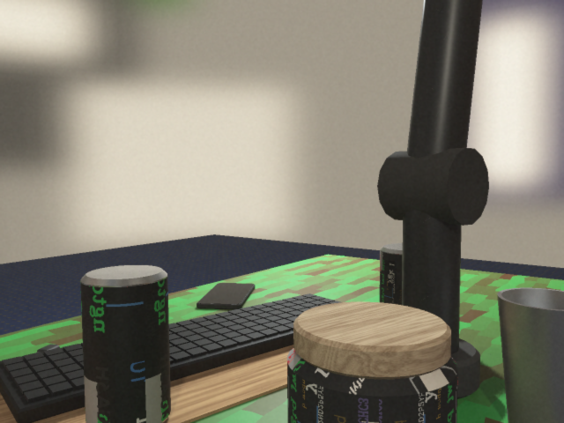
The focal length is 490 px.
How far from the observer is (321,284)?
2.943ft

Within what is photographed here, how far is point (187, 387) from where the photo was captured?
455 mm

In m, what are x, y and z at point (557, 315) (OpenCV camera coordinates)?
(0.192, 0.072, 0.339)

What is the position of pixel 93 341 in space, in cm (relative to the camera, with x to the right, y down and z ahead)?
(-14.0, 9.7, 36.1)

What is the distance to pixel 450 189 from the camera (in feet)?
1.352

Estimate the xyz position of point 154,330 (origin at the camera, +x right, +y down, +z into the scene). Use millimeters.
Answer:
(-97, 91, 371)

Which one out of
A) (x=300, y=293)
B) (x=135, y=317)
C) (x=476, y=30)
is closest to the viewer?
(x=135, y=317)

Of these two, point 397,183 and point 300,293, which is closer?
point 397,183

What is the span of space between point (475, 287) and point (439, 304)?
1.537 feet

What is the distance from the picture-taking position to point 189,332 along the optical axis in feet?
1.843

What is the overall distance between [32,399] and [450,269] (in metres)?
0.375

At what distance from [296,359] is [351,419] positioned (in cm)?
4.1

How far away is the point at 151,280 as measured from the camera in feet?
1.206

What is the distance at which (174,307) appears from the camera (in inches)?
29.39

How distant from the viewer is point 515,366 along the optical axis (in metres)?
0.364

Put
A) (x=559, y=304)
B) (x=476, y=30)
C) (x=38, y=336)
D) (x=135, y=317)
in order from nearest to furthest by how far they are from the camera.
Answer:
(x=135, y=317) < (x=559, y=304) < (x=476, y=30) < (x=38, y=336)

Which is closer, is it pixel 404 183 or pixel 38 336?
pixel 404 183

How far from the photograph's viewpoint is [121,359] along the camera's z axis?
0.358m

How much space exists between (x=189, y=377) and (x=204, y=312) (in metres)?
0.240

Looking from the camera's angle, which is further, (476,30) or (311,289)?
(311,289)

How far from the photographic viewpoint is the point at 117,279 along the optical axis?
35.8cm

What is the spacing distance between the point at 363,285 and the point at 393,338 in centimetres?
67.9

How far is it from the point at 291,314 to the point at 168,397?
26.6 cm
